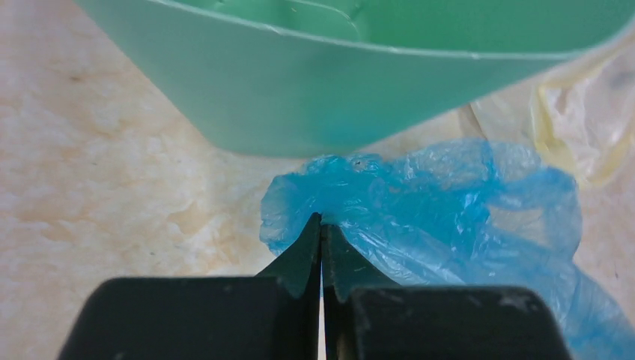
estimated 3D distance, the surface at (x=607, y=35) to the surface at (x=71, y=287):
39.6 centimeters
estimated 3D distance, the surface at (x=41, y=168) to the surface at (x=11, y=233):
6.1 centimeters
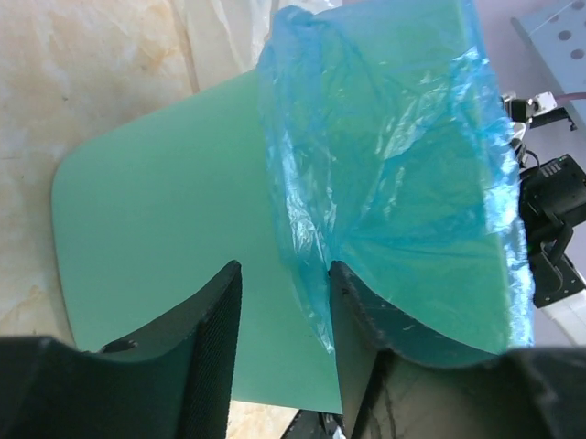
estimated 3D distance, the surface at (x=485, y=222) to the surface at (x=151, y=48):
35.8 centimeters
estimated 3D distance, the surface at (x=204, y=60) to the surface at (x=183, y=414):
42.8 centimeters
